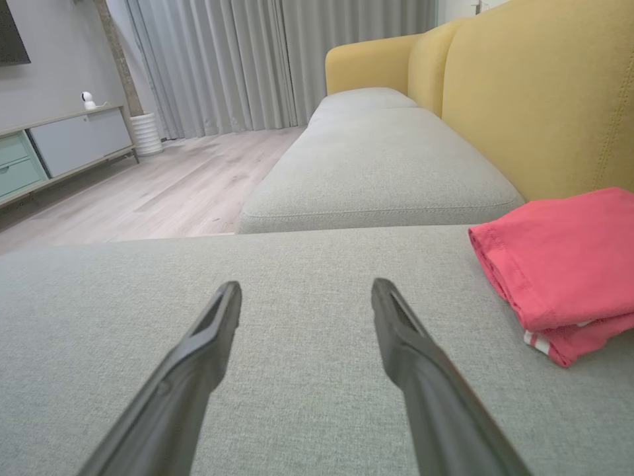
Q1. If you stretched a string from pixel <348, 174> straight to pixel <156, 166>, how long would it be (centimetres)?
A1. 246.9 centimetres

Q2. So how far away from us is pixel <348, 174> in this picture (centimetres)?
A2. 68.7 centimetres

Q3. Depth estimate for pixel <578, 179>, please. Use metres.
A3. 0.523 metres

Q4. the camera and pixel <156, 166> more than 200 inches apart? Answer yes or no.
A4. no

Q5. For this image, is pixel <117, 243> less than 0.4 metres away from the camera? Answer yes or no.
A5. no

